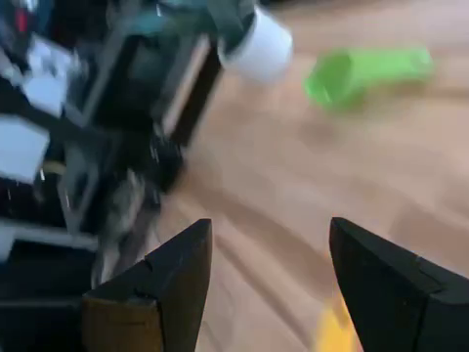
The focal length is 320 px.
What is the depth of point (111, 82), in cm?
93.1
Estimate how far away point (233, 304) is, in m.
0.414
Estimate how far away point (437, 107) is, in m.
0.289
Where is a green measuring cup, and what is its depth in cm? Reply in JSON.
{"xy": [350, 69], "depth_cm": 35.2}
